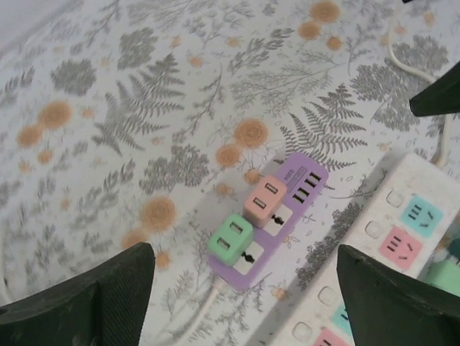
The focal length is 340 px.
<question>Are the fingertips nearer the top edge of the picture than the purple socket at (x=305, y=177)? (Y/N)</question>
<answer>N.</answer>
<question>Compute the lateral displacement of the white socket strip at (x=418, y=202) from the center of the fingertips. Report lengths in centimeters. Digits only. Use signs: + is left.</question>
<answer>-18.2</answer>
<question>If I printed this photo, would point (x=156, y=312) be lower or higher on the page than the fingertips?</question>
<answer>Lower.</answer>
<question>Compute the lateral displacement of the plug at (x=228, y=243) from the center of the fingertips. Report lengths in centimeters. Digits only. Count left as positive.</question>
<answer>+1.3</answer>
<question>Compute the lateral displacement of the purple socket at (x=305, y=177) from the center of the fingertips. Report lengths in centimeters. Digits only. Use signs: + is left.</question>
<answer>-6.5</answer>
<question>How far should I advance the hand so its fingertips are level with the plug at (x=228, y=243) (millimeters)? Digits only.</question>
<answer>86</answer>
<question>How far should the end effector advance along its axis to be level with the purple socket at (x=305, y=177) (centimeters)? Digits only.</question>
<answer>17.8</answer>
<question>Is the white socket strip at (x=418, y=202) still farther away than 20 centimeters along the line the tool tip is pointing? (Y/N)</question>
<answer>N.</answer>
